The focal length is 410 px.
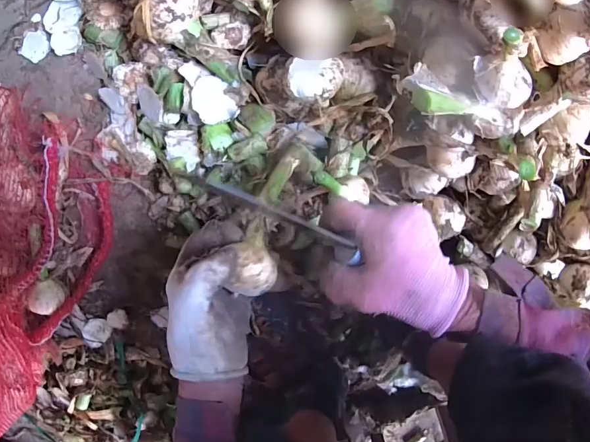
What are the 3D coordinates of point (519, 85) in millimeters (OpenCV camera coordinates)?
(155, -92, 235)

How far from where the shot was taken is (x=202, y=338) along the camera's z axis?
0.275 meters

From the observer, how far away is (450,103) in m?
0.252

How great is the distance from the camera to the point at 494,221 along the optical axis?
1.306ft

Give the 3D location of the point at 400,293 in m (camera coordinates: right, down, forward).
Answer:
(0.071, 0.048, 0.263)

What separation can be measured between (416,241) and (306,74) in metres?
0.150

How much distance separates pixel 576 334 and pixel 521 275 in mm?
80

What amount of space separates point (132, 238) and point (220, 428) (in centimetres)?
24.1

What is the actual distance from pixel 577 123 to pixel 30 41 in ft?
1.702

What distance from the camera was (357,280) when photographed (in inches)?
10.81

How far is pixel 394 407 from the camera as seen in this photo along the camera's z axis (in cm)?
52.9

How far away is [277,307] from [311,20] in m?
0.289

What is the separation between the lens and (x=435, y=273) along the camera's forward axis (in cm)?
26.4

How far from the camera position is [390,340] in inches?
18.86

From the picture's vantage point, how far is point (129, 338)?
17.45 inches

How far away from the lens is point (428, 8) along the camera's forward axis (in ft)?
0.910

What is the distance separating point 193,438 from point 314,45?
323mm

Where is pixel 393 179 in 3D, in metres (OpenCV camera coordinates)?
(0.108, -0.045, 0.434)
